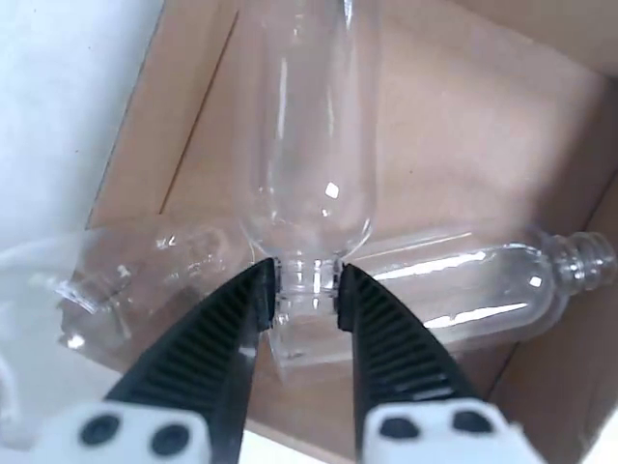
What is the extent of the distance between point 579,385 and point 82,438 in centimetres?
14.2

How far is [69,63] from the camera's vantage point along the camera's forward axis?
0.17 meters

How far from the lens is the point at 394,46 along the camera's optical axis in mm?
163

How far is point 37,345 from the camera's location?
17.8 centimetres

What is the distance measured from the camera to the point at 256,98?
162 millimetres

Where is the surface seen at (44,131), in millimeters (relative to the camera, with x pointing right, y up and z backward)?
(-106, 39, -168)

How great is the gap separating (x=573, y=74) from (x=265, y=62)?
116mm

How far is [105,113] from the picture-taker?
0.17m

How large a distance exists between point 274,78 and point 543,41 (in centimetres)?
10.0

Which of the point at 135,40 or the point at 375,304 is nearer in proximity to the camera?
the point at 375,304

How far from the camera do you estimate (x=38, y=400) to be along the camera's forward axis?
18.2 cm

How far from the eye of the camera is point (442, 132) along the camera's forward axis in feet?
0.55

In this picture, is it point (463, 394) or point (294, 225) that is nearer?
point (463, 394)

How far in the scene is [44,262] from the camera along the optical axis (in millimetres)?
173

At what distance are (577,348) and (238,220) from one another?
12.8cm

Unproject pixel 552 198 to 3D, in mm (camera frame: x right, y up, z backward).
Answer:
(91, 13, -170)
